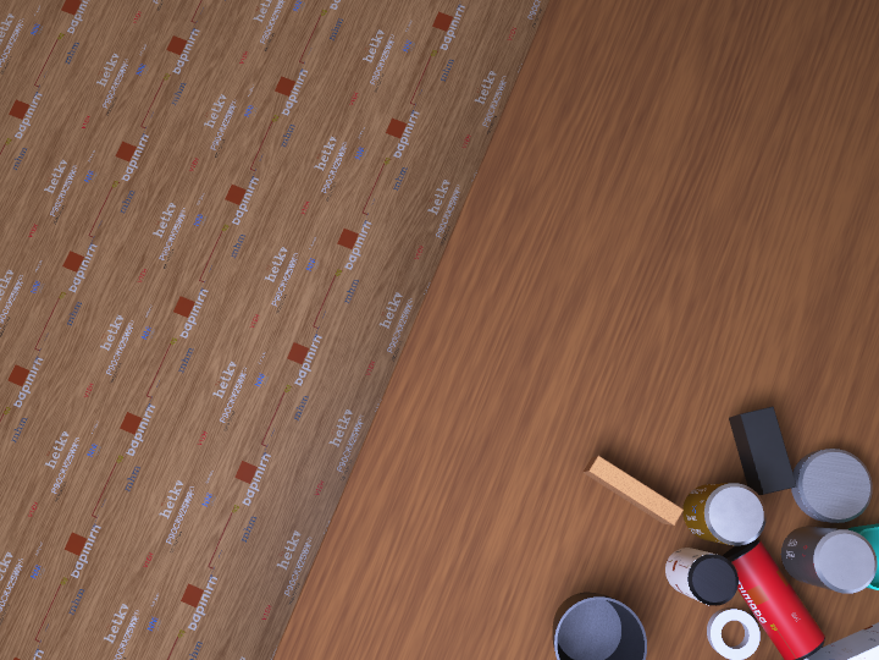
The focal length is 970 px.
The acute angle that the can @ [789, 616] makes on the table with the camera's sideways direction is 58 deg.
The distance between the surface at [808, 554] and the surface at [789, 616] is 8.6 cm.
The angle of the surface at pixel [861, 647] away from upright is 1 deg.
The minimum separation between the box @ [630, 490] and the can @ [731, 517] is 1.2 cm.
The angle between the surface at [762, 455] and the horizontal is 0 deg.
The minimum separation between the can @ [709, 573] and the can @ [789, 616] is 0.8 cm.
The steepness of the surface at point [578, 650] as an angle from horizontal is 0 deg.
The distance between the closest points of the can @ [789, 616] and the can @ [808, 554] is 1.1 cm.
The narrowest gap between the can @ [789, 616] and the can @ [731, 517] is 1.4 cm.
